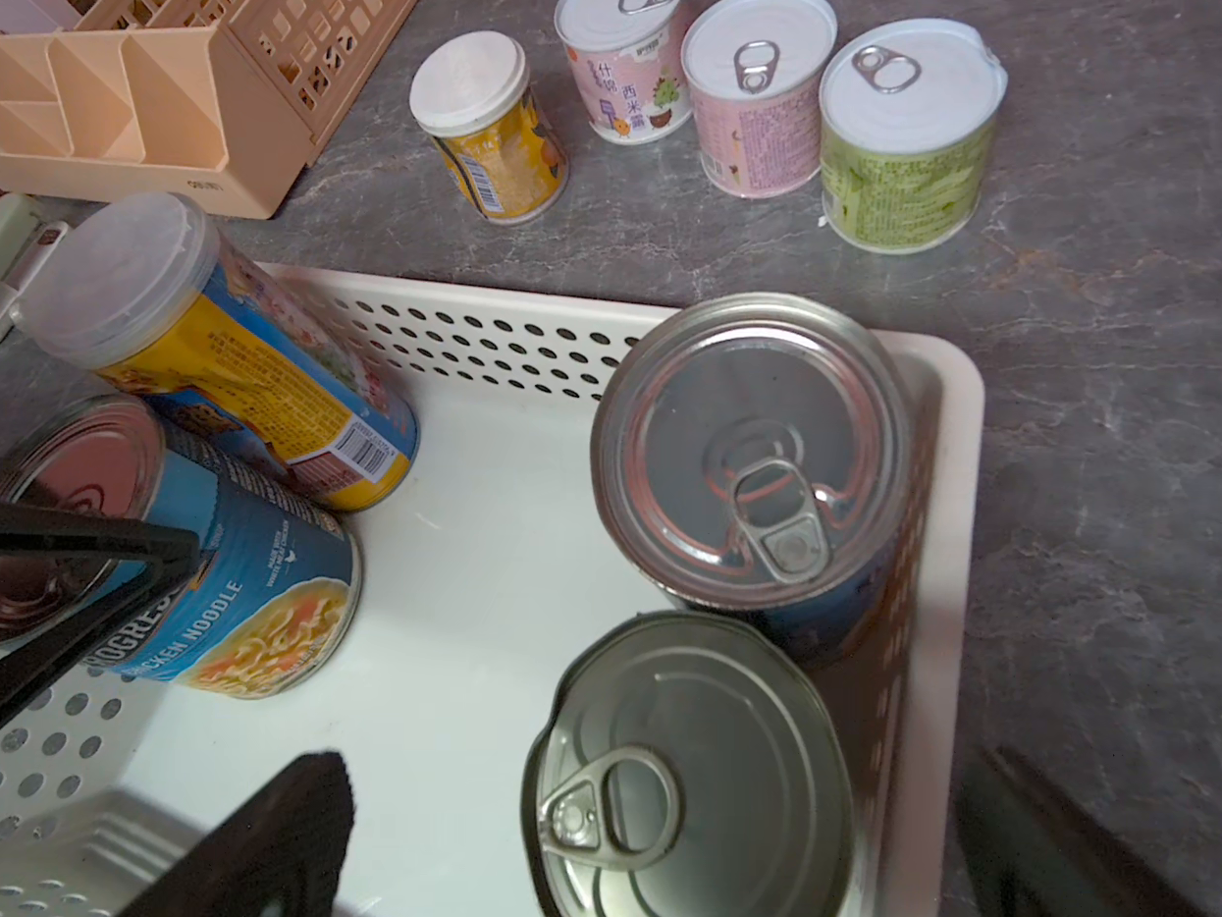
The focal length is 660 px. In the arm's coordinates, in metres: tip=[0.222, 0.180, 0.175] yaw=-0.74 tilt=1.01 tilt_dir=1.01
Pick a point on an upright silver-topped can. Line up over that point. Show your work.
Upright silver-topped can: pixel (692, 809)
Going straight down, the gripper lands at: (718, 805)
Error right in the picture: about -0.006 m
Error up in the picture: about -0.001 m
Picture right, in the arm's axes = (cos(yaw), sin(yaw)) = (cos(-0.74), sin(-0.74)) = (0.738, -0.674)
Picture up, in the arm's axes = (-sin(yaw), cos(yaw)) = (0.674, 0.738)
Move = error right * picture right + error up * picture up = -0.006 * (0.738, -0.674) + (-0.001) * (0.674, 0.738) = (-0.005, 0.003) m
Target = tip + move = (0.222, 0.180) + (-0.005, 0.003) = (0.217, 0.183) m
Length of the move = sqrt((-0.005)^2 + 0.003^2) = 0.006 m
Already lined up (within 0.02 m)? 0.006 < 0.02, so yes
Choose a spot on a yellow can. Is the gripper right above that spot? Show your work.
Yellow can: pixel (241, 358)
Going straight down, the gripper lands at: (718, 805)
Error right in the picture: about -0.171 m
Error up in the picture: about 0.134 m
Picture right, in the arm's axes = (cos(yaw), sin(yaw)) = (cos(-0.74), sin(-0.74)) = (0.738, -0.674)
Picture up, in the arm's axes = (-sin(yaw), cos(yaw)) = (0.674, 0.738)
Move = error right * picture right + error up * picture up = -0.171 * (0.738, -0.674) + 0.134 * (0.674, 0.738) = (-0.036, 0.214) m
Target = tip + move = (0.222, 0.180) + (-0.036, 0.214) = (0.186, 0.394) m
Length of the move = sqrt((-0.036)^2 + 0.214^2) = 0.217 m
Lined up (within 0.02 m)? 0.217 >= 0.02, so no
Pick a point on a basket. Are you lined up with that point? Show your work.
Basket: pixel (961, 453)
Going straight down, the gripper lands at: (718, 805)
Error right in the picture: about 0.070 m
Error up in the picture: about 0.082 m
Picture right, in the arm's axes = (cos(yaw), sin(yaw)) = (cos(-0.74), sin(-0.74)) = (0.738, -0.674)
Picture up, in the arm's axes = (-sin(yaw), cos(yaw)) = (0.674, 0.738)
Move = error right * picture right + error up * picture up = 0.070 * (0.738, -0.674) + 0.082 * (0.674, 0.738) = (0.107, 0.013) m
Target = tip + move = (0.222, 0.180) + (0.107, 0.013) = (0.329, 0.193) m
Length of the move = sqrt(0.107^2 + 0.013^2) = 0.108 m
Lined up (within 0.02 m)? 0.108 >= 0.02, so no
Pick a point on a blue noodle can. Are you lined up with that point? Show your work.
Blue noodle can: pixel (241, 584)
Going straight down, the gripper lands at: (718, 805)
Error right in the picture: about -0.179 m
Error up in the picture: about 0.065 m
Picture right, in the arm's axes = (cos(yaw), sin(yaw)) = (cos(-0.74), sin(-0.74)) = (0.738, -0.674)
Picture up, in the arm's axes = (-sin(yaw), cos(yaw)) = (0.674, 0.738)
Move = error right * picture right + error up * picture up = -0.179 * (0.738, -0.674) + 0.065 * (0.674, 0.738) = (-0.088, 0.169) m
Target = tip + move = (0.222, 0.180) + (-0.088, 0.169) = (0.134, 0.349) m
Length of the move = sqrt((-0.088)^2 + 0.169^2) = 0.191 m
Lined up (within 0.02 m)? 0.191 >= 0.02, so no
